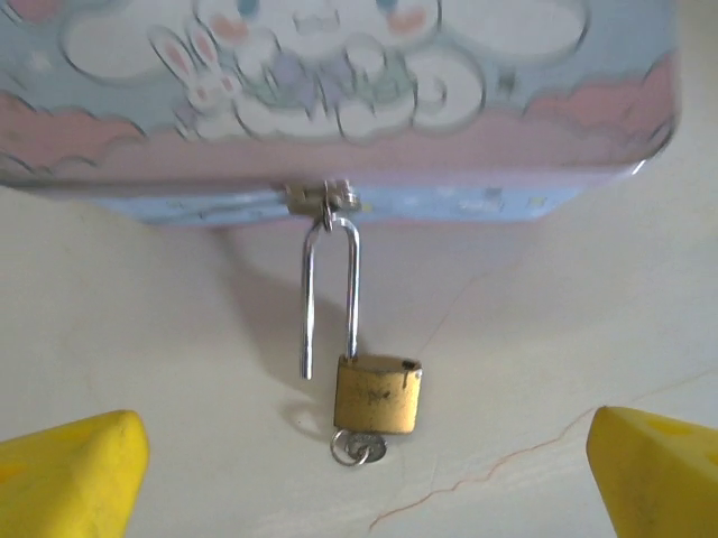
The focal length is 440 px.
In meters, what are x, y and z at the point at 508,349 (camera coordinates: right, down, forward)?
(0.058, 0.031, 0.170)

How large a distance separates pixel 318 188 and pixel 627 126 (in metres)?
0.07

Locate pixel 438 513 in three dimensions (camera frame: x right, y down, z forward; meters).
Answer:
(0.030, 0.093, 0.166)

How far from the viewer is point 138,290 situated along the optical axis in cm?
18.1

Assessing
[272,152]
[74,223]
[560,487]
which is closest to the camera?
[272,152]

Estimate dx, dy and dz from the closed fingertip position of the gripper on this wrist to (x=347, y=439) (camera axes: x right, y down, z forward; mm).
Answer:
(-6, 31, 77)

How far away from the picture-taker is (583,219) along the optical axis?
6.78 inches

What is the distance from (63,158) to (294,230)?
0.09 metres

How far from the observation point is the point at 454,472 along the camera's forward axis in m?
0.17

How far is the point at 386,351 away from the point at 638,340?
0.316 ft

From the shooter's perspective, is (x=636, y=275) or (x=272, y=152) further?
(x=636, y=275)

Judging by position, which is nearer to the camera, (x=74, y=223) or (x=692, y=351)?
(x=692, y=351)

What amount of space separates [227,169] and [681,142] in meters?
0.17

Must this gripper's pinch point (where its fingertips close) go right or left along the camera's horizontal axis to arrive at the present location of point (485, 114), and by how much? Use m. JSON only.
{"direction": "right", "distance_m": 0.028}

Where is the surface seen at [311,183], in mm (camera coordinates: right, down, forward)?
(-12, -21, 110)

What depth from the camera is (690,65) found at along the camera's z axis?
175 millimetres

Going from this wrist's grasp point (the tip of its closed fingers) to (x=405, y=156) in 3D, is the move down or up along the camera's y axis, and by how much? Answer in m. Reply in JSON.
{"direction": "up", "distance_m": 0.061}

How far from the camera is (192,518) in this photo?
172 millimetres

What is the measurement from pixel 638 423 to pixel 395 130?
79 mm

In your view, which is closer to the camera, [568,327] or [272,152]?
[272,152]

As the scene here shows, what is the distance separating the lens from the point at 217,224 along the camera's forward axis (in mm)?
179

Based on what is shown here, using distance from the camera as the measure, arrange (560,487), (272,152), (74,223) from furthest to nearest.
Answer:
(74,223) → (560,487) → (272,152)

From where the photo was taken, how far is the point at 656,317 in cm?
16.7

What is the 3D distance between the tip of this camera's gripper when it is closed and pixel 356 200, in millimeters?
66

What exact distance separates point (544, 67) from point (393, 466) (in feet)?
0.47

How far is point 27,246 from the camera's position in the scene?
0.611 feet

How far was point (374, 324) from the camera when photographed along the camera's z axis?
0.571ft
